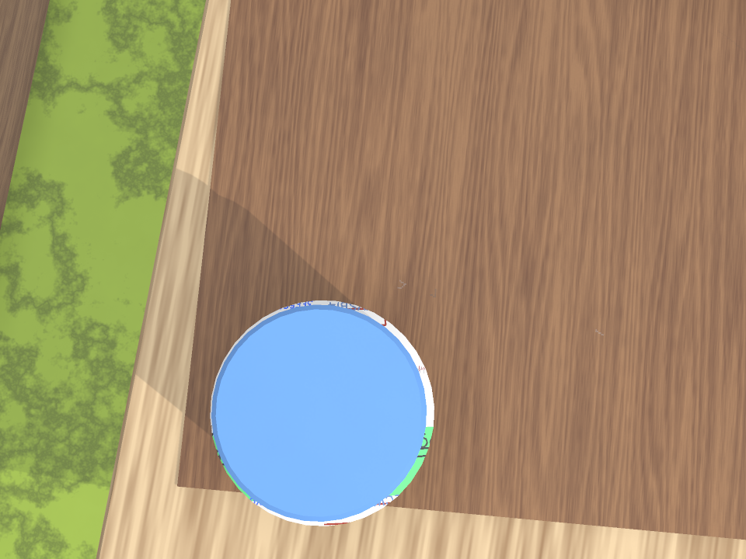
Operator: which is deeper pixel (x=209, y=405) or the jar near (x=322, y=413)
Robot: pixel (x=209, y=405)
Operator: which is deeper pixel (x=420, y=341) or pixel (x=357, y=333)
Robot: pixel (x=420, y=341)
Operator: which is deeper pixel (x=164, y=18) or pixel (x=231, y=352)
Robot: pixel (x=164, y=18)
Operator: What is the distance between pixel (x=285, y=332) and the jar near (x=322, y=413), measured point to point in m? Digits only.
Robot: 0.033
